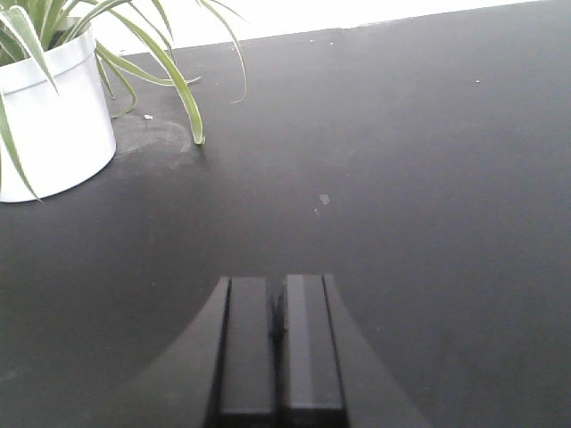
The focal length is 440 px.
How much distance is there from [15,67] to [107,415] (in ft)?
1.20

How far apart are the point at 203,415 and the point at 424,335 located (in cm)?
21.4

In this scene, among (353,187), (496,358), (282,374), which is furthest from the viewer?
(353,187)

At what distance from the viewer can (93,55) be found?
0.42m

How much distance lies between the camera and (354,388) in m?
0.07

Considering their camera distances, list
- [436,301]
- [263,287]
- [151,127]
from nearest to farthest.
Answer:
1. [263,287]
2. [436,301]
3. [151,127]

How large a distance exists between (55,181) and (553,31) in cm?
65.4

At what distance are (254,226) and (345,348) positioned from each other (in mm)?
268

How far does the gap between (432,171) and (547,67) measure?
0.854ft

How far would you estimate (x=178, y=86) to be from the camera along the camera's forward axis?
18.92 inches

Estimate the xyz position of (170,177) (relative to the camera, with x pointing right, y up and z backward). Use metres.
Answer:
(-0.103, 0.018, -0.429)

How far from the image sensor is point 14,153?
34.5cm

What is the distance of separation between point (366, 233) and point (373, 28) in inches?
19.90

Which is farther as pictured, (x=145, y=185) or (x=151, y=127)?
(x=151, y=127)

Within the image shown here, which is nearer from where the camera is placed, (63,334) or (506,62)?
(63,334)

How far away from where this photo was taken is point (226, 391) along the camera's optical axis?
0.266 ft

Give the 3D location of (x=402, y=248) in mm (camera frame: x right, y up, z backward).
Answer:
(89, -37, -310)

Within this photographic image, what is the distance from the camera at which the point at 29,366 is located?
272 mm

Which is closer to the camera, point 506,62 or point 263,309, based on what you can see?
point 263,309

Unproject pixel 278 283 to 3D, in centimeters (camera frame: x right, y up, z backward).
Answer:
(0.2, -6.0, -30.0)

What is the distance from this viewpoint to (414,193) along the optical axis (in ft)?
1.18

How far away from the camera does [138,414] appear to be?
66 millimetres

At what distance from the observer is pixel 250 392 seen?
0.263 ft
